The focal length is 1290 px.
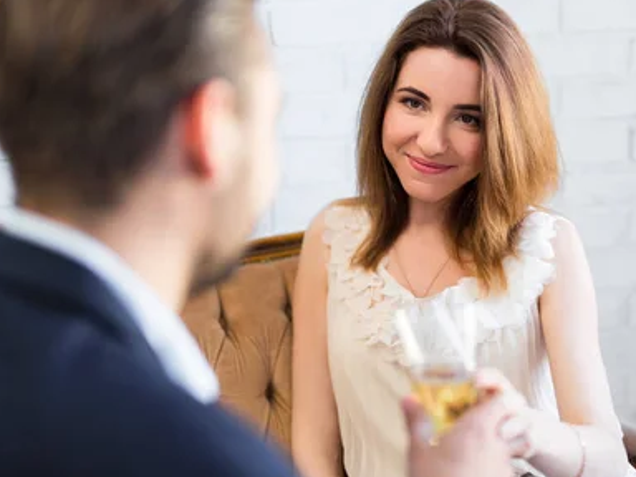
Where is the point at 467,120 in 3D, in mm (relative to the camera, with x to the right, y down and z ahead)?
(227, -179, 1949)

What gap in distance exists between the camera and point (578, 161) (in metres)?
2.75

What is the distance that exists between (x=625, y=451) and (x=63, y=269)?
52.7 inches

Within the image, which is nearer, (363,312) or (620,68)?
(363,312)

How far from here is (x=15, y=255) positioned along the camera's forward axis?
35.1 inches

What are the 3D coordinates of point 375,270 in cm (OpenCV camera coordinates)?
(9, 5, 207)

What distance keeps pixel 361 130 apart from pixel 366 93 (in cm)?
6

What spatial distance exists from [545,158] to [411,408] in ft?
2.93

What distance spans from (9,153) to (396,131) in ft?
3.56

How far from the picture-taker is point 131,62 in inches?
34.4

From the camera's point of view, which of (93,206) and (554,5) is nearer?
(93,206)

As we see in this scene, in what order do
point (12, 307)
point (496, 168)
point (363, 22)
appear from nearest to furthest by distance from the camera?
point (12, 307), point (496, 168), point (363, 22)

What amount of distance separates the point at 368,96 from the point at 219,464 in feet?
4.33

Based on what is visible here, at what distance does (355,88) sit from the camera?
2509mm

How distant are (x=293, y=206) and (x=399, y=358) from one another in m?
0.61

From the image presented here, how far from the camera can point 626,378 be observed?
9.61 feet

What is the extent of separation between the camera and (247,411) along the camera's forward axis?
2140mm

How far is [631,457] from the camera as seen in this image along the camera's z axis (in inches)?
86.2

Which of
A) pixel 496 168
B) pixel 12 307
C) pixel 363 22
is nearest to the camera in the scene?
pixel 12 307

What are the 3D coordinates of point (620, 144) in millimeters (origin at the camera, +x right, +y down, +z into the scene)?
(655, -203, 2784)

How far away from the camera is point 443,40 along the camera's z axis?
195 cm

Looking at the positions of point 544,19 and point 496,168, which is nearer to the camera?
point 496,168

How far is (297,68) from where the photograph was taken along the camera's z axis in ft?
8.10
